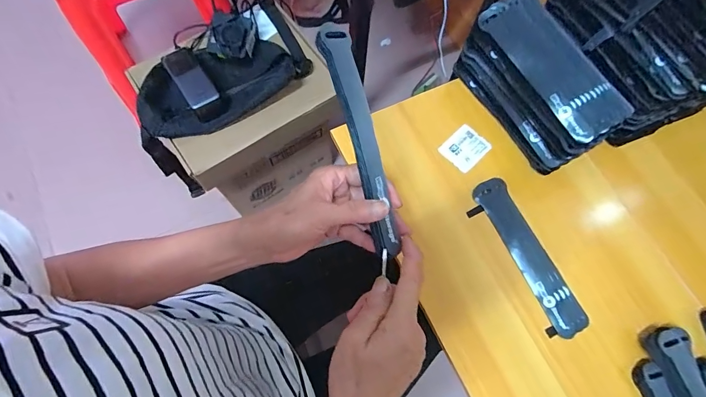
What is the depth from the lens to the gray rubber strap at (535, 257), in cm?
44.4
